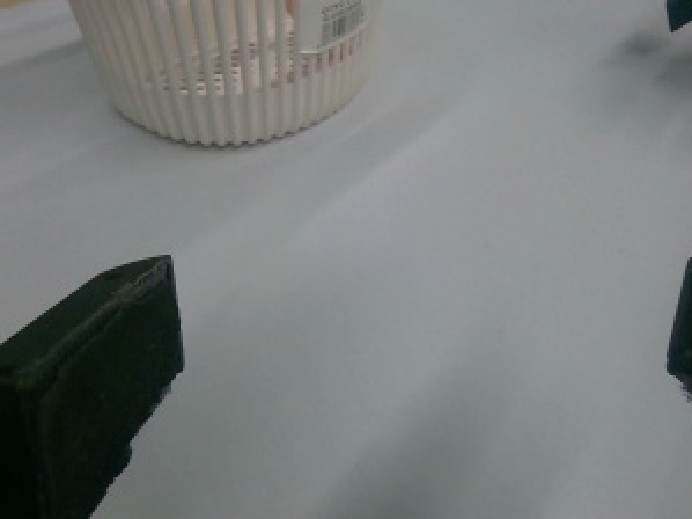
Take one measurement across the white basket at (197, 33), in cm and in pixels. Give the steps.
Actual size ≈ 12.9 cm
Edge pixels: (93, 54), (369, 54)
Size in the image = 369 − 93 = 276 px
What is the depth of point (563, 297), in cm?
20.6
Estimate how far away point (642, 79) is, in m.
0.338
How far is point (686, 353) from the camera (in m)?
0.085
